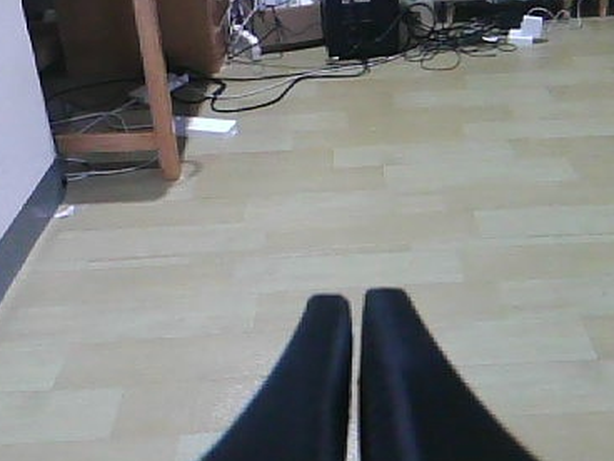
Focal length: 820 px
excess range of the spot at (x=222, y=81) relative to the spot at (x=397, y=211)	81 cm
the spot at (x=107, y=112) distance from lens	253 cm
viewer distance to the spot at (x=419, y=172)	209 cm
the spot at (x=77, y=126)-the spot at (x=44, y=132) closer to camera	the spot at (x=44, y=132)
